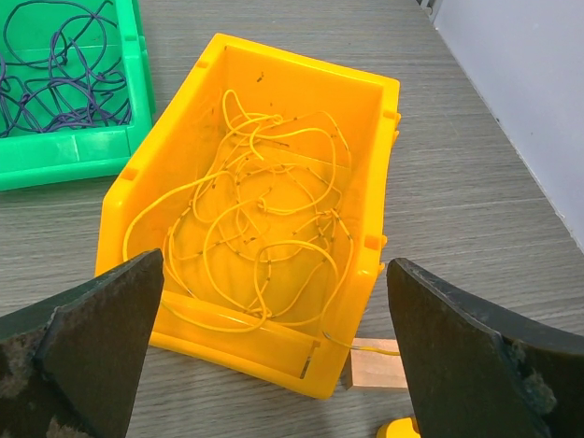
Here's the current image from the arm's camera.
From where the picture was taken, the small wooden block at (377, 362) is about 0.215m away.
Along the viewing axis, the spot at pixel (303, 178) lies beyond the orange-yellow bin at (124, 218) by 0.116m.
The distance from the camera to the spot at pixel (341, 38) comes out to 0.412m.
